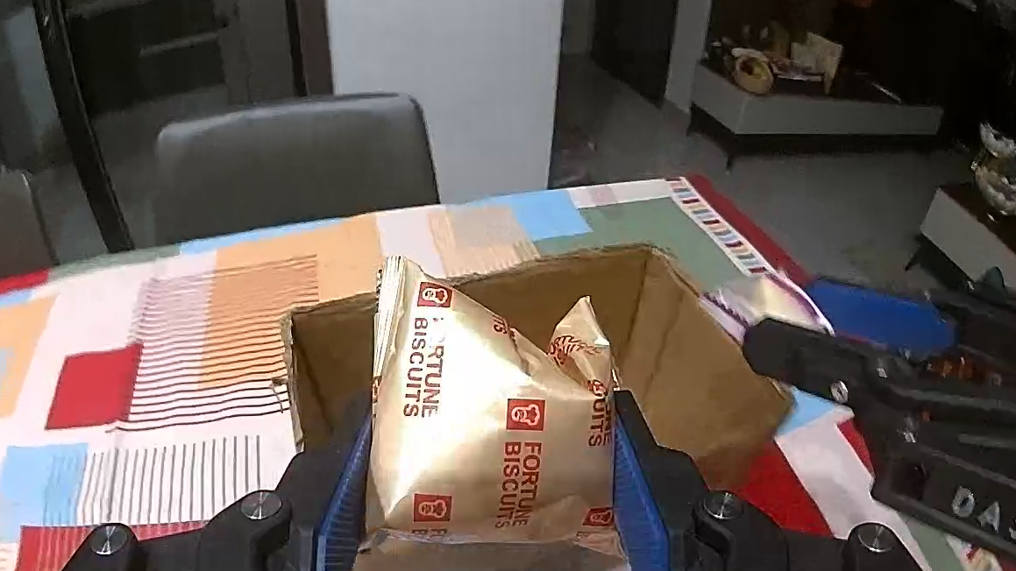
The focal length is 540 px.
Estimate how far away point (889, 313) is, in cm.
14.3
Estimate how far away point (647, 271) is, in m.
0.346
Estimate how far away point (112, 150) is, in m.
2.330
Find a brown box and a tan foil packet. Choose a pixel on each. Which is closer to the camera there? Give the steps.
Brown box: at (689, 377), depth: about 32.8 cm
Tan foil packet: at (489, 440), depth: about 9.7 cm
Depths: 9.7 < 32.8
Answer: tan foil packet
